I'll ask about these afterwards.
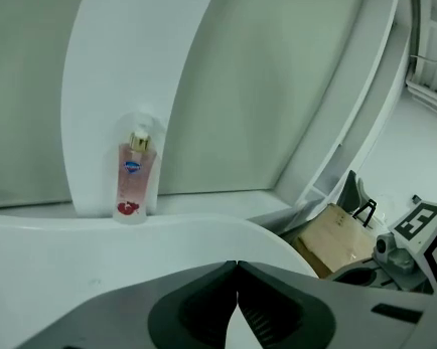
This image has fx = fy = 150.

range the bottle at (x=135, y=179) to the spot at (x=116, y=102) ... 5.7 in
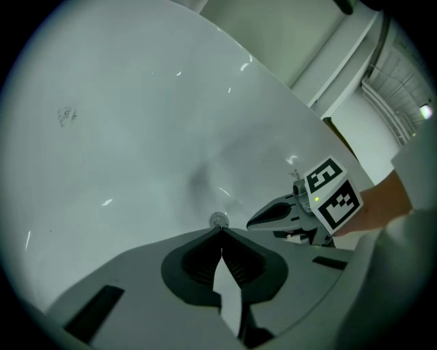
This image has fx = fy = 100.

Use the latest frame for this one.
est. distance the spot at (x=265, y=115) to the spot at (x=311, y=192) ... 9.5 in
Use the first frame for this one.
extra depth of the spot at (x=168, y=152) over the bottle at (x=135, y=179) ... 8.8 in
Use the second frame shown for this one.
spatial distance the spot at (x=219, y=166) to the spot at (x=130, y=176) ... 10.0 in
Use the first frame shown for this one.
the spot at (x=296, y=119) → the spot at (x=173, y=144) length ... 24.8 in
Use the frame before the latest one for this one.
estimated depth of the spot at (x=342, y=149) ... 50.0 in
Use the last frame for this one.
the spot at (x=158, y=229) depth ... 9.7 in
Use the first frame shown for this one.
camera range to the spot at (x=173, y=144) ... 19.7 in
